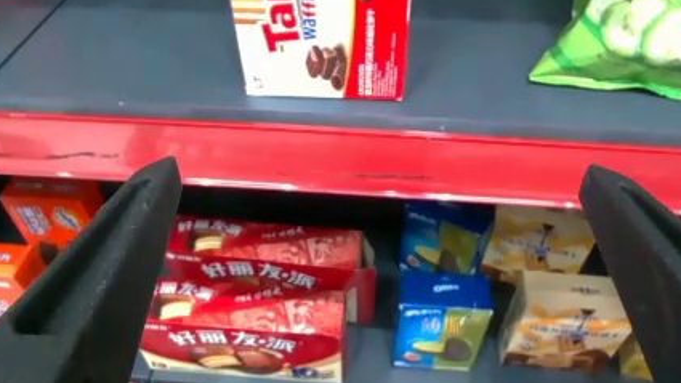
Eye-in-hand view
Out of the surface at <300, 178> and the surface at <487, 250>, closest to the camera is the surface at <300, 178>.
The camera is separated from the surface at <502, 120> by 311mm.
From the lens, the surface at <523, 173> is about 316mm away.
Measured from the camera, the farther of the surface at <503, 61> and the surface at <276, 60> is the surface at <503, 61>.
